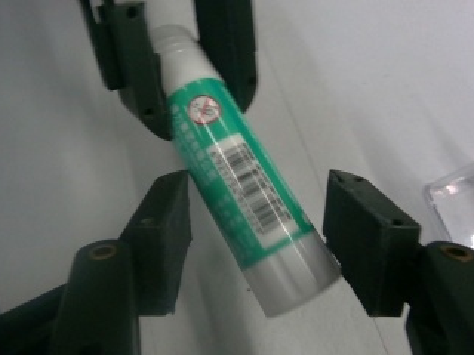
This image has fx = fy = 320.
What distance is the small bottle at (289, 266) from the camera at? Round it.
9cm.
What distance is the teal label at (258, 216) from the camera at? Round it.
9cm.
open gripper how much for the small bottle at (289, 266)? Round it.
2cm.
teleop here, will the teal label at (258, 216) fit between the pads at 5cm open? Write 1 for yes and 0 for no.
1
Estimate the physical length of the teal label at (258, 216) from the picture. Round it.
6cm.
